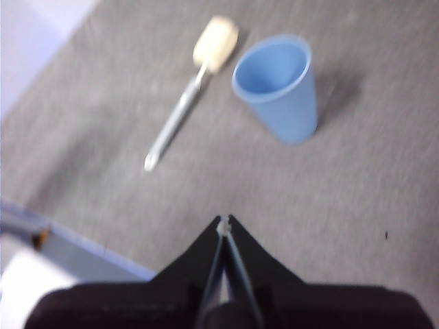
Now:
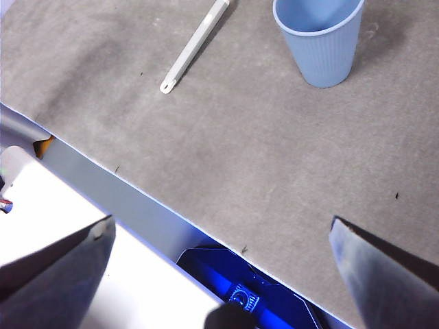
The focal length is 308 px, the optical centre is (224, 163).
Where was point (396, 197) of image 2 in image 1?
[386, 237]
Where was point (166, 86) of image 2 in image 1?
[150, 162]
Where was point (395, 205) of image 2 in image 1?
[386, 246]
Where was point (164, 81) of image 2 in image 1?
[148, 158]
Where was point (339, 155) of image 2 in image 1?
[322, 203]
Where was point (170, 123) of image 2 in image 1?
[156, 195]
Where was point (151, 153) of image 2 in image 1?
[139, 228]
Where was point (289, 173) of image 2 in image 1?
[276, 227]
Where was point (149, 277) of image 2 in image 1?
out of view
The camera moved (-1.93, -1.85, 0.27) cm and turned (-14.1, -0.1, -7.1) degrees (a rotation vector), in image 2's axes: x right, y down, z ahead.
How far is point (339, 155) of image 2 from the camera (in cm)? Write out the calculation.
Match in image 1: (322, 203)
Lens distortion: small
Corrected for the turn = (322, 203) rotated by (14.1, 0.1, 7.1) degrees = (321, 139)
Parallax in x = 321 - 339 = -18 px
Pixels from centre = 321 - 224 = 97 px
Depth = (focal length * move right - pixels from centre * move ahead) / parallax = (308 * (-1.93) - 97 * 0.27) / (-18) = (-594.44 - 26.19) / (-18) = -620.63 / (-18) = 34.5 cm
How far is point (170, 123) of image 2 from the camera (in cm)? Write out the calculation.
Match in image 1: (156, 195)
Lens distortion: small
Corrected for the turn = (156, 195) rotated by (14.1, 0.1, 7.1) degrees = (157, 110)
Parallax in x = 157 - 170 = -13 px
Pixels from centre = 157 - 224 = -67 px
Depth = (focal length * move right - pixels from centre * move ahead) / parallax = (308 * (-1.93) - (-67) * 0.27) / (-13) = (-594.44 - (-18.09)) / (-13) = -576.35 / (-13) = 44.3 cm
